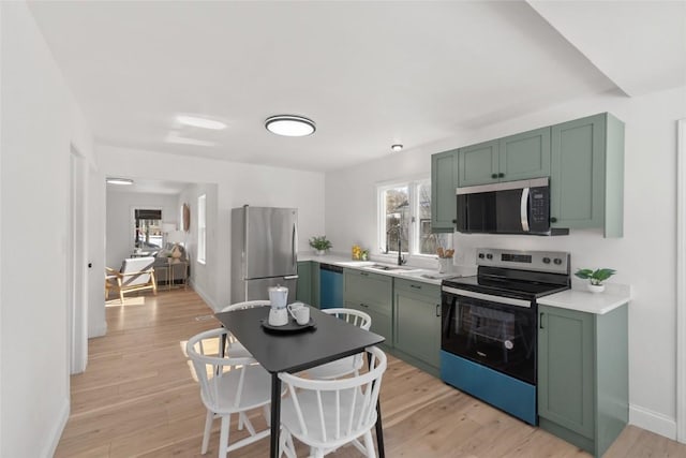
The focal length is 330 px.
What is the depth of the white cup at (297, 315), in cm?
202.7
